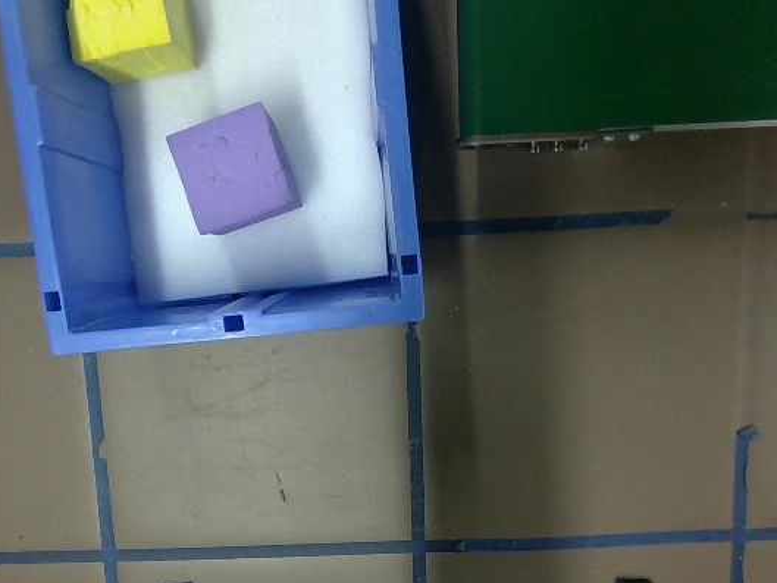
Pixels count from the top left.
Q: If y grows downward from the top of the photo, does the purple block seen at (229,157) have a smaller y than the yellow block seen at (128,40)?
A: no
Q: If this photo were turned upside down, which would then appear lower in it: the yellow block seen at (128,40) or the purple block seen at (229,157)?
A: the yellow block
